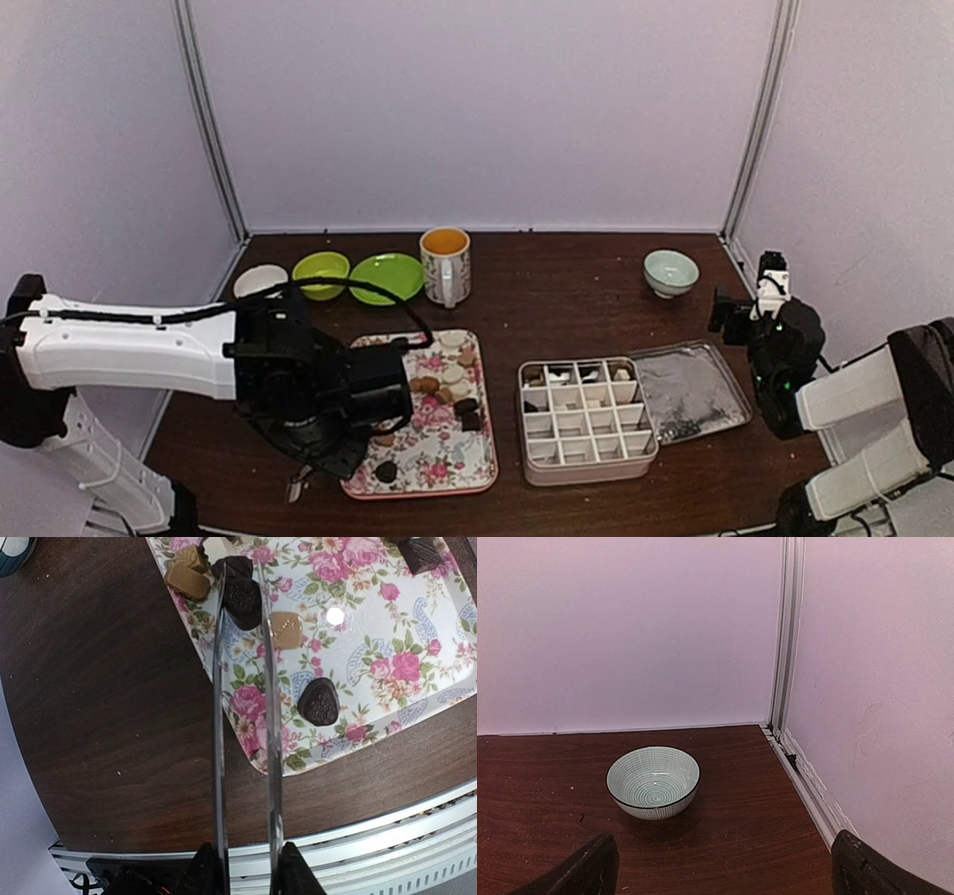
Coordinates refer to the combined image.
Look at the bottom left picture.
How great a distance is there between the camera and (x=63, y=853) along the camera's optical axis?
0.31m

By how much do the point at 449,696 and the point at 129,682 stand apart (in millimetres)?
269

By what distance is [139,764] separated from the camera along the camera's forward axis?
0.755 ft

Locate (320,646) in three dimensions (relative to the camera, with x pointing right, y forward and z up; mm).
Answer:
(58, 169, 50)

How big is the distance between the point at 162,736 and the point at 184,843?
117 millimetres

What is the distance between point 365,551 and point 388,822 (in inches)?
8.94

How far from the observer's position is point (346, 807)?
0.19m

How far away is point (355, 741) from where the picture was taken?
0.17 m

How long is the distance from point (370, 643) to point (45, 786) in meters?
0.42

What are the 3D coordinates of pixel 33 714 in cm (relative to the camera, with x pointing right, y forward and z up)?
(-27.5, 26.2, 0.4)

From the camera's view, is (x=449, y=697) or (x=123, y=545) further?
(x=123, y=545)

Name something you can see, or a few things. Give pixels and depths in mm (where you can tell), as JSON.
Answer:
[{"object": "tan square", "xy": [285, 628], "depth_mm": 164}, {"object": "dark heart", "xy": [318, 700], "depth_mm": 162}, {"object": "dark heart-shaped chocolate", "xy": [243, 601]}, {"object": "floral tray", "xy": [388, 633], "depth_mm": 155}, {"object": "tan block", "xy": [186, 576], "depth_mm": 159}]

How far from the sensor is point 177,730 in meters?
0.21

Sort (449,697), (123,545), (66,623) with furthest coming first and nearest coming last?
1. (66,623)
2. (123,545)
3. (449,697)

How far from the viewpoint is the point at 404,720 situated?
0.505 ft

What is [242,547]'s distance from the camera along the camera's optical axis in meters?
0.17

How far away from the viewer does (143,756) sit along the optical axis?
22.8 cm

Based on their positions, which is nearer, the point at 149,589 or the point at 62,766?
the point at 149,589
